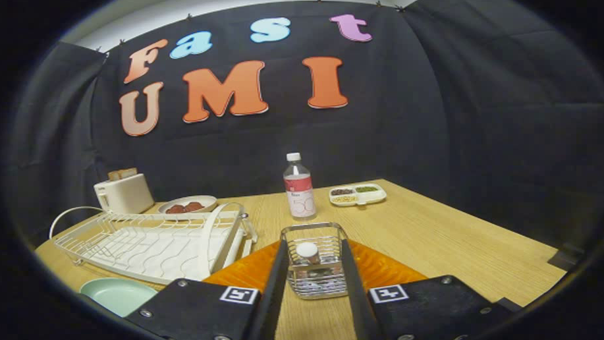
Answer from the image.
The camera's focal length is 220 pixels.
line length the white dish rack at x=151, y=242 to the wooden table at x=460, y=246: 0.610 metres
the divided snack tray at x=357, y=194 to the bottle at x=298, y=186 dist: 0.201 metres
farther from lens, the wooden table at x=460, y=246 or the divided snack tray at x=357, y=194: The divided snack tray
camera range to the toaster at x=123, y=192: 0.512 metres
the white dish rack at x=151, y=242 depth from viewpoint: 0.378 metres
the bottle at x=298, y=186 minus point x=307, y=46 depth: -0.258 metres
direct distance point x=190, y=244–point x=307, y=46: 0.870 metres
